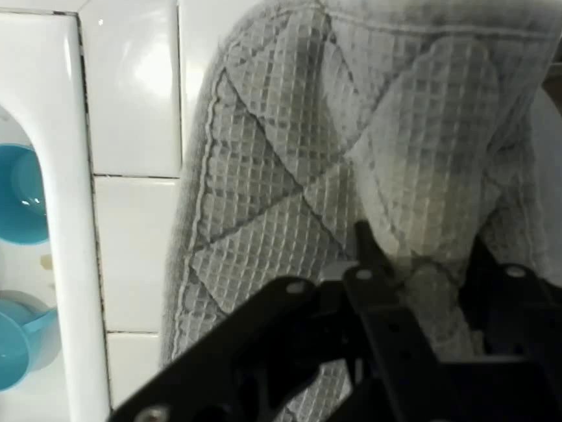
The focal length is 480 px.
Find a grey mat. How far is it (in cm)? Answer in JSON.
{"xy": [274, 172], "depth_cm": 16.7}
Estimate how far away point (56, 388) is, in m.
0.555
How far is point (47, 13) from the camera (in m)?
0.278
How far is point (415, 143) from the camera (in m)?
0.131
